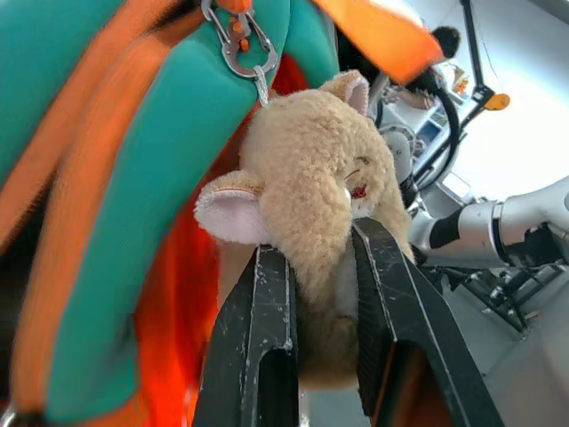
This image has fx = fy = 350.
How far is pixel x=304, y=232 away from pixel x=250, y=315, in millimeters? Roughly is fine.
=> approx. 21mm
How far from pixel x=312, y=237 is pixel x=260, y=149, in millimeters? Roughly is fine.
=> approx. 25mm
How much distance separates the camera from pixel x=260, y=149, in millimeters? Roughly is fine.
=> approx. 85mm
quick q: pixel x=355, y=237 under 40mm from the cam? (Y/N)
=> N
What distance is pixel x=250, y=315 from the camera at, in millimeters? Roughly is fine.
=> approx. 65mm
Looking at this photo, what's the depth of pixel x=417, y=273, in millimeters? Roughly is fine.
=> approx. 70mm
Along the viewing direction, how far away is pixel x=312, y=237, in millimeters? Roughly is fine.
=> approx. 76mm
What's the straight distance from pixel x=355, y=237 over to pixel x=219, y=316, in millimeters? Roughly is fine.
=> approx. 36mm
